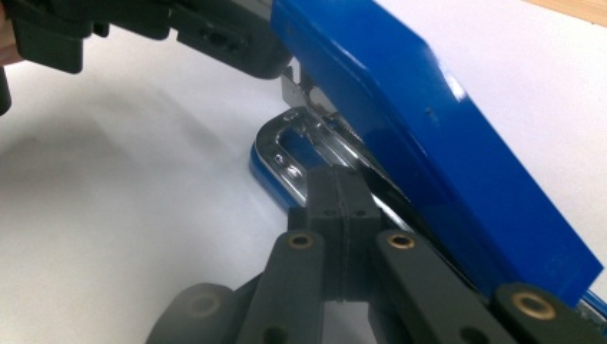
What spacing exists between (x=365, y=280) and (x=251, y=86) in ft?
0.439

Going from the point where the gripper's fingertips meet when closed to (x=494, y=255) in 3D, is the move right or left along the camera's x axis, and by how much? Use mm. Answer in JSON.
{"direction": "right", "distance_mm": 34}

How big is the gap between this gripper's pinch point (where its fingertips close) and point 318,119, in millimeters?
25

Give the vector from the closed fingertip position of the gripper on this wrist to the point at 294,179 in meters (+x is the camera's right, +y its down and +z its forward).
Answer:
(-0.012, -0.003, 0.002)

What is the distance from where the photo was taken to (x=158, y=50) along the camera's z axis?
199 millimetres

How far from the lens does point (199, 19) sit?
0.313 feet

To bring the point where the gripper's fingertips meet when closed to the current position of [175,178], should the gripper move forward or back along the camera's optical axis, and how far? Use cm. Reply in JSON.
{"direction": "forward", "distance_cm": 2.5}

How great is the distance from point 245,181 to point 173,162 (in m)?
0.037

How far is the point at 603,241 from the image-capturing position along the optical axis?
11.3 centimetres

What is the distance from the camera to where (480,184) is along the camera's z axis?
7.3cm

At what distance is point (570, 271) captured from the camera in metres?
0.069

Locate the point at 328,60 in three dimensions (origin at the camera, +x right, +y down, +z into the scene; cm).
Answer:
(0.7, -2.9, 8.2)

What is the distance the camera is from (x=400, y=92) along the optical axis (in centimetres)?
7.6

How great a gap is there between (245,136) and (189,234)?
0.175ft

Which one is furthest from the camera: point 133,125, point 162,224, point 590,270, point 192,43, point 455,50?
point 455,50

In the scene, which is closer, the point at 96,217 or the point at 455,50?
the point at 96,217

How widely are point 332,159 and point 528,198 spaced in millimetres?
55

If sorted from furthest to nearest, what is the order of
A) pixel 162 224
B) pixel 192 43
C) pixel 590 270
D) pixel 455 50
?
pixel 455 50
pixel 162 224
pixel 192 43
pixel 590 270

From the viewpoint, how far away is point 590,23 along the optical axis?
196 mm

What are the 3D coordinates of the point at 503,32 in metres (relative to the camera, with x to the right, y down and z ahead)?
(0.127, -0.088, 0.196)

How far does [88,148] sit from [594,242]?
0.218 m

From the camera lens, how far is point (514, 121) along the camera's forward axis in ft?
0.493

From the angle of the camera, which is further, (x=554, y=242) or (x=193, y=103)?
(x=193, y=103)

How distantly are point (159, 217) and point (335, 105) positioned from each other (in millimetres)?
87

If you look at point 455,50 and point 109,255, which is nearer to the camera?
point 109,255

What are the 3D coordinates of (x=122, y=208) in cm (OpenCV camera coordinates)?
(-7.5, 1.5, 12.9)

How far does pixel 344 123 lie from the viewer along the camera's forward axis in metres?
0.108
